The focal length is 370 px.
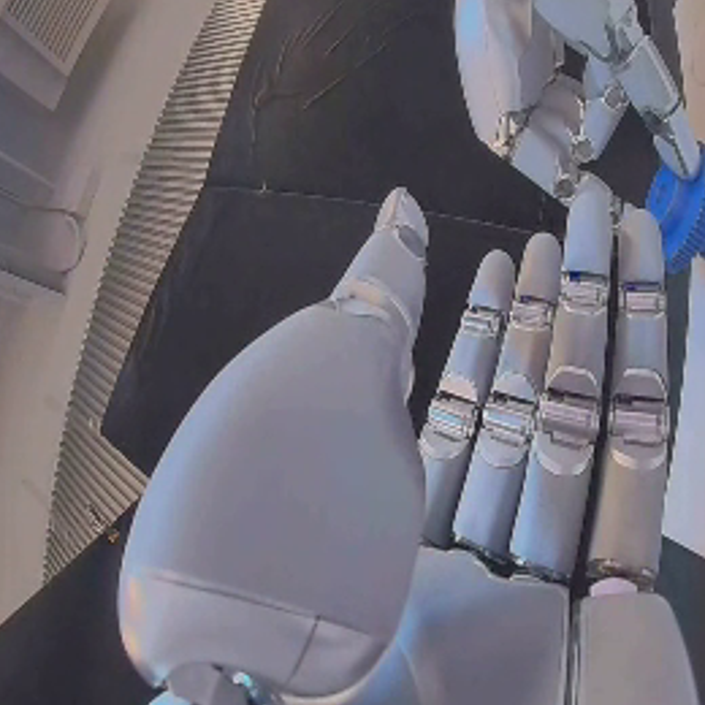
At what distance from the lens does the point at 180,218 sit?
118.9cm

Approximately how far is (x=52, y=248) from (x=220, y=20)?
1.189 metres

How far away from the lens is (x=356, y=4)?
0.990 metres

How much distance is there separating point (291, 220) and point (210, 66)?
2.859 ft

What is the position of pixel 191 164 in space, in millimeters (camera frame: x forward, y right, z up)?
(1220, -605, 552)

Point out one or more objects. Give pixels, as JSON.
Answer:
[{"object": "gear", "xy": [687, 207]}]

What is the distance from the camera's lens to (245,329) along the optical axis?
0.958 metres

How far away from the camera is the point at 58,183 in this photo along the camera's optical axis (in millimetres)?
1424

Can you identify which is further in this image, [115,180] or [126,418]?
[115,180]

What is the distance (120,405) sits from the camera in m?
1.134

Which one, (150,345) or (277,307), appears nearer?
(277,307)

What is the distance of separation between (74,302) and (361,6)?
152.5 cm

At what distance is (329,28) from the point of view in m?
1.016

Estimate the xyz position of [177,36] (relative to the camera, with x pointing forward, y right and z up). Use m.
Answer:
(1.440, -0.886, 1.233)

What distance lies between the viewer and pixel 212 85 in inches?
49.50

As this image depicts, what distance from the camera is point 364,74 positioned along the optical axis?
929 millimetres

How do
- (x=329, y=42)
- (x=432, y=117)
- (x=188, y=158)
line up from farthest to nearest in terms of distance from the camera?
1. (x=188, y=158)
2. (x=329, y=42)
3. (x=432, y=117)

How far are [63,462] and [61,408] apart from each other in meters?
0.193
